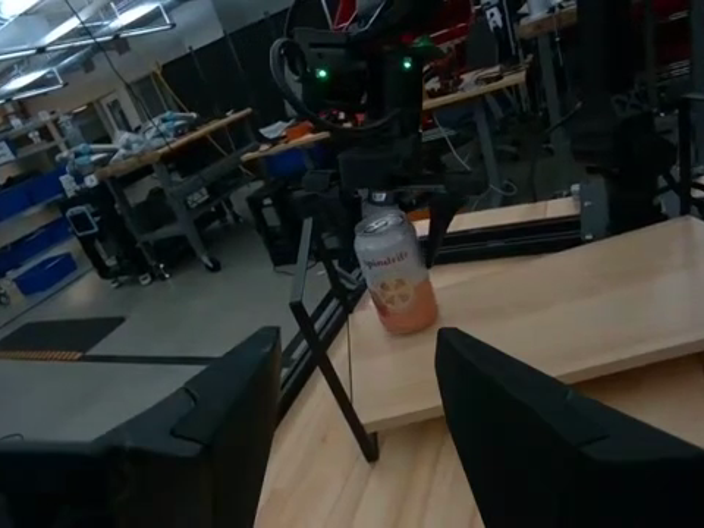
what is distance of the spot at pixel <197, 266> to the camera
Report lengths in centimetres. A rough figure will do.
403 centimetres.

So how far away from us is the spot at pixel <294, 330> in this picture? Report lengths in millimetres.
2538 millimetres.

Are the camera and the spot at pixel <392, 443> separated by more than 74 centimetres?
No.

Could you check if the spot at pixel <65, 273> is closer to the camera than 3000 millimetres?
No.

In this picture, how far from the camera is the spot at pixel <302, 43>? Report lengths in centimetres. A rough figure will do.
41 centimetres.

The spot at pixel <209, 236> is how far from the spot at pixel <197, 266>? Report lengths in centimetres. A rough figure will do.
70 centimetres.

